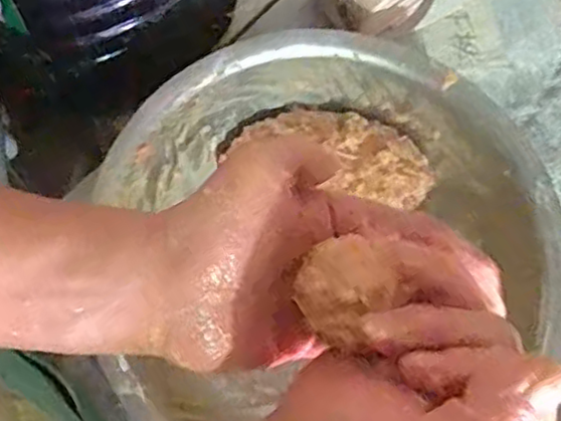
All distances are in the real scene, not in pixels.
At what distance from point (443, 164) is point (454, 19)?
16.7 cm

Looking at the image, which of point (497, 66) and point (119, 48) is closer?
point (119, 48)

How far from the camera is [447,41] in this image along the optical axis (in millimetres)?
686

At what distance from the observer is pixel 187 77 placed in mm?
529

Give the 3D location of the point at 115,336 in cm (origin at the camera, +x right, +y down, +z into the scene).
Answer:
(-7.2, 5.4, 29.2)

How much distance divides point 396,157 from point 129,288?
0.36 meters

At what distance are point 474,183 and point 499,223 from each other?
1.56 inches

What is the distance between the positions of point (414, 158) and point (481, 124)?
0.06m

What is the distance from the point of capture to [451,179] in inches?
23.96

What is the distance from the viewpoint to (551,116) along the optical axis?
687 mm

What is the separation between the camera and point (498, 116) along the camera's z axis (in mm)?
561

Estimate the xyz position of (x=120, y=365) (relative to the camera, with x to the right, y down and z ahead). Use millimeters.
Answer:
(-112, 108, 472)

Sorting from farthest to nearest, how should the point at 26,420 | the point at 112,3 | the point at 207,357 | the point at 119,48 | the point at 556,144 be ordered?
the point at 556,144 > the point at 119,48 > the point at 112,3 > the point at 26,420 > the point at 207,357

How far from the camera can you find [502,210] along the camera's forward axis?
57.8cm

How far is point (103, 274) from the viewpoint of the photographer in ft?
0.94

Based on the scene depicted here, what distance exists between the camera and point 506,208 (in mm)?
574

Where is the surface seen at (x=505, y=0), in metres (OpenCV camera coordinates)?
(0.216, -0.205, 0.700)

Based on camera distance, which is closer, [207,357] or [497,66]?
[207,357]

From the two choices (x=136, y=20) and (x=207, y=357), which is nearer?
(x=207, y=357)

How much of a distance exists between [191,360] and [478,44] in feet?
1.65

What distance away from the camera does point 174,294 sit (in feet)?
0.94

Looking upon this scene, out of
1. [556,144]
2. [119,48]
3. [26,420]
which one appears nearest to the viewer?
[26,420]

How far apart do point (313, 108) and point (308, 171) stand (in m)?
0.29
